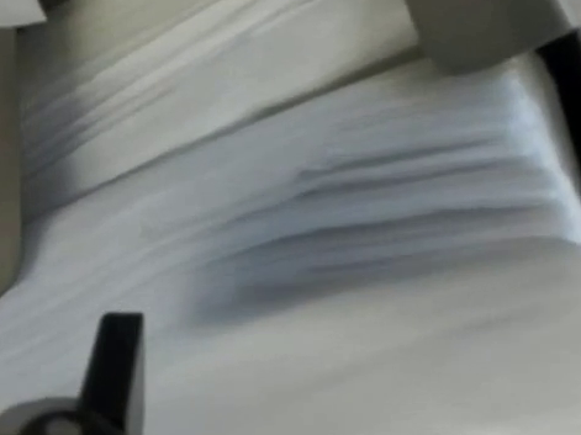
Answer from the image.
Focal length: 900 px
depth from camera for the spot at x=376, y=242 -> about 166 mm
How far from the spot at x=406, y=419 is the folded tissue paper near x=294, y=327? -> about 54 mm
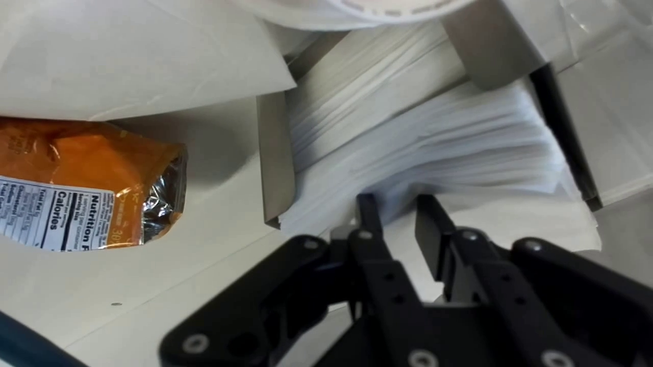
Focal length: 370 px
depth from camera for the orange bag near x=102, y=174 -> about 224 mm
How far from the tissue paper near x=367, y=158 is the orange bag near x=102, y=174? -> about 163 mm
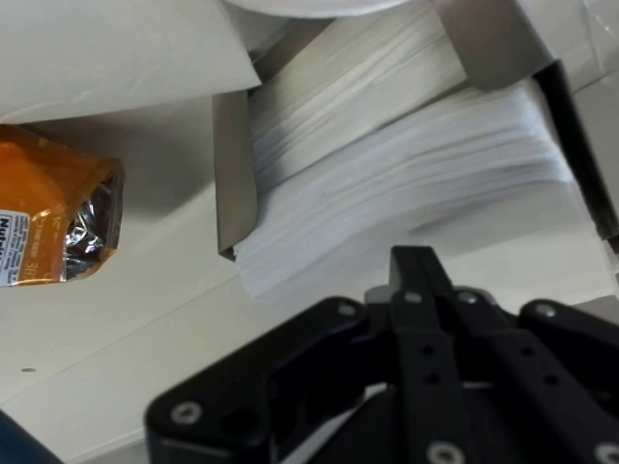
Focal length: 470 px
depth from camera for the metal dispenser near x=234, y=168 -> about 205 mm
How far from the spot at x=191, y=185 is the metal dispenser near x=234, y=168? -> about 124 mm
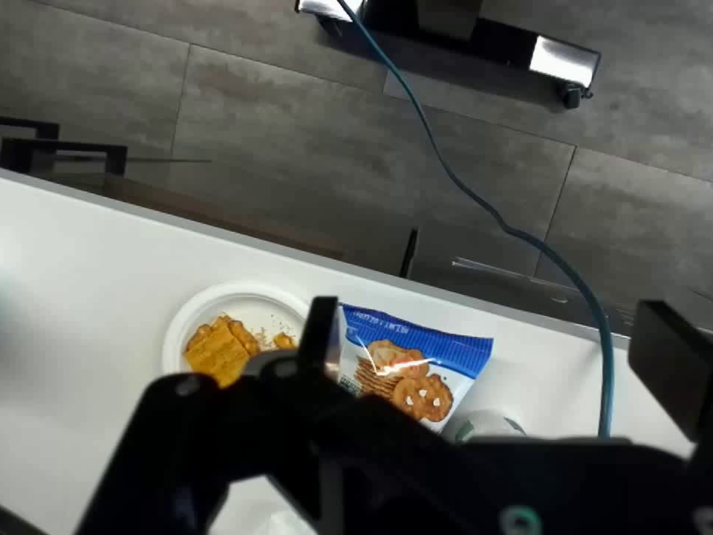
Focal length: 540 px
depth from camera for the spot at x=77, y=307 -> about 496 mm
How far from the spot at x=559, y=313 is the spot at x=258, y=333? -> about 284 mm
